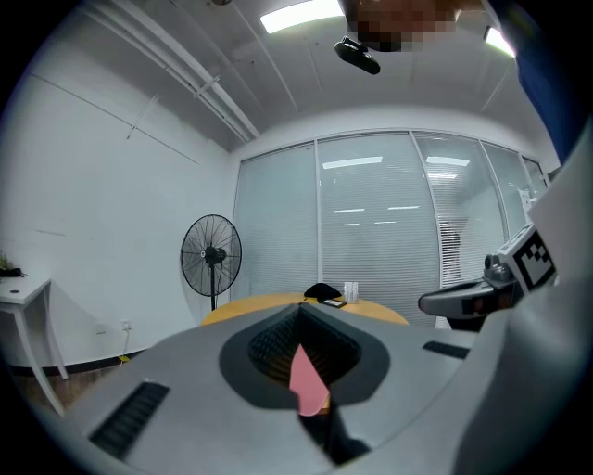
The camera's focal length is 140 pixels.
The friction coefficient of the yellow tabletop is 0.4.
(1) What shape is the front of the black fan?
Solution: round
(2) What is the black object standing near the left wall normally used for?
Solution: moving air to cool a room
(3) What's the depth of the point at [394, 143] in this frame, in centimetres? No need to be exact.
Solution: 108 cm
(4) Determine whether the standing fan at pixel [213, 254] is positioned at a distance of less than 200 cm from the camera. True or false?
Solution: True
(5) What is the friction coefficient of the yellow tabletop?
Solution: 0.4
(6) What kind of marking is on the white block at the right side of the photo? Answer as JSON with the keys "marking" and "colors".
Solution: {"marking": "square fiducial-style pattern", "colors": ["black", "white"]}
